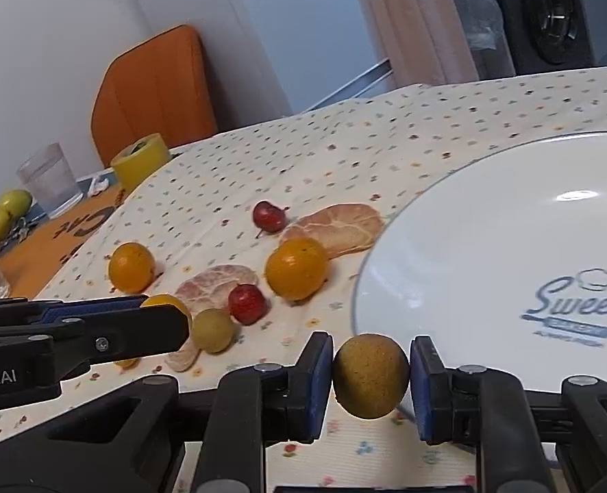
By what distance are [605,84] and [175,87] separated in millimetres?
1014

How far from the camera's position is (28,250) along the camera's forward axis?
68.9cm

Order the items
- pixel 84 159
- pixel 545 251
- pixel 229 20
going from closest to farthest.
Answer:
pixel 545 251
pixel 229 20
pixel 84 159

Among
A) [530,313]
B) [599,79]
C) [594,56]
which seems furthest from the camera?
[594,56]

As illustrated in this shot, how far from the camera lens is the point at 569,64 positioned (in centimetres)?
168.5

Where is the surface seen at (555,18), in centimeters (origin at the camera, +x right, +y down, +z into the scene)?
(90.8, -84.4, 158.4)

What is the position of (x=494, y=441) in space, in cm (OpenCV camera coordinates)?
(2.8, 3.0, 6.8)

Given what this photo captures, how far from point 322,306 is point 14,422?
0.873ft

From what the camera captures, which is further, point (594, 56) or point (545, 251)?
point (594, 56)

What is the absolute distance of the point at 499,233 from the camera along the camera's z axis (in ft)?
0.861

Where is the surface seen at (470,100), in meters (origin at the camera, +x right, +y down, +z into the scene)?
(0.156, -0.139, 0.453)

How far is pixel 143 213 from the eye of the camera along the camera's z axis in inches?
21.20

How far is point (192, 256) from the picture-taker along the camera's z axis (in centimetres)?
42.0

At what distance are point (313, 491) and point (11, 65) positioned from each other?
1480 mm

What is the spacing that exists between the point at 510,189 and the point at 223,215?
272 millimetres

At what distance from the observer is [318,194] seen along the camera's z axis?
0.417 meters

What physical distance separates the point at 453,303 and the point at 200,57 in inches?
42.27

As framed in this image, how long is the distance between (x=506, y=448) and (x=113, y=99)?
4.781 ft

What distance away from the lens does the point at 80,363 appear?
0.497 feet

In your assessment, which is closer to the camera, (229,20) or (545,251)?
(545,251)

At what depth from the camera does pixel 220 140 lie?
676 millimetres

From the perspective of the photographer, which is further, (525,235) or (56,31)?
(56,31)

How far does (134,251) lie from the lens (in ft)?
1.330
